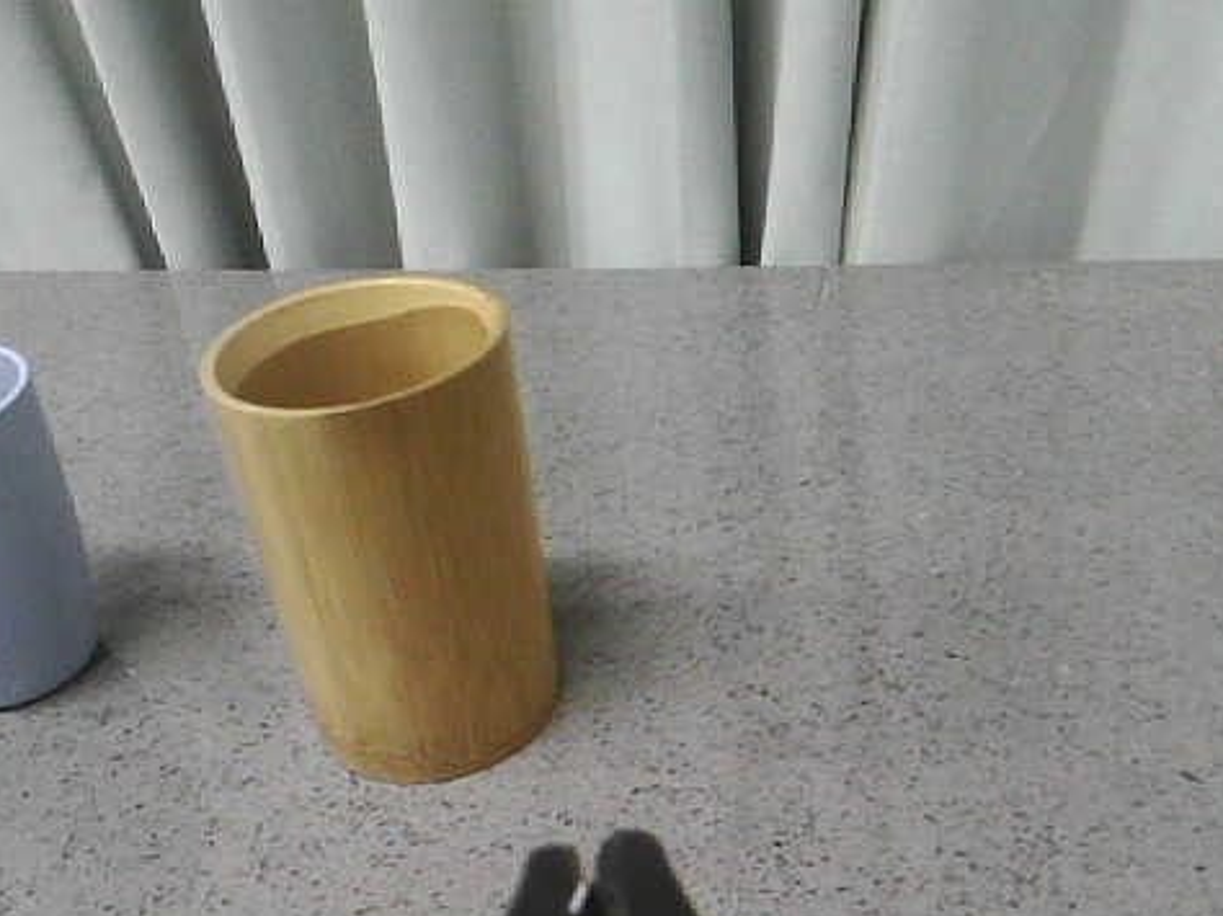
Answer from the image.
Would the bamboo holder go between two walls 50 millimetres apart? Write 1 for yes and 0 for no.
0
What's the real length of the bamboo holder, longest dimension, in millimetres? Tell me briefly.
The longest side of the bamboo holder is approximately 147 millimetres.
